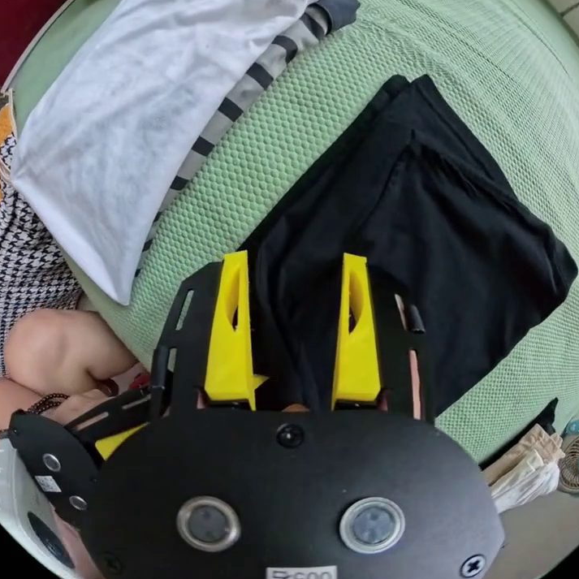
Quick one: the spot at column 165, row 434 or the spot at column 382, row 149, which is farther out from the camera?
=> The spot at column 382, row 149.
Quick one: the spot at column 113, row 219 or the spot at column 147, row 120, which is farther out from the camera?
=> The spot at column 113, row 219.
Quick one: the spot at column 496, row 241 or the spot at column 396, row 98, which is farther out from the camera?
=> The spot at column 496, row 241.
Is the spot at column 166, row 162 at less than 30 cm from the camera?
=> Yes.
How far would I have to move to get from the spot at column 165, row 434 to the spot at column 147, row 120 in a straight line? Round it.
=> 18 cm.
